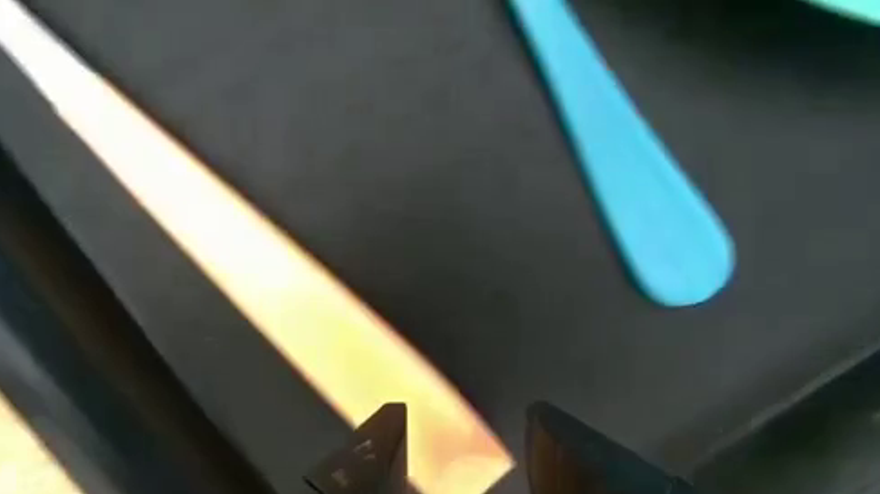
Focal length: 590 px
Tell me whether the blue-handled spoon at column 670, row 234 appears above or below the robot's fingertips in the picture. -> In the picture, the blue-handled spoon at column 670, row 234 is above the robot's fingertips.
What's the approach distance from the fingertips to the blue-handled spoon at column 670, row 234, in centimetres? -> 3.4 centimetres along the approach axis.
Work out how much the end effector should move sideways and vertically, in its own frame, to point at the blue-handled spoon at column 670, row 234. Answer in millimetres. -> The gripper should go 48 millimetres right and 31 millimetres up.
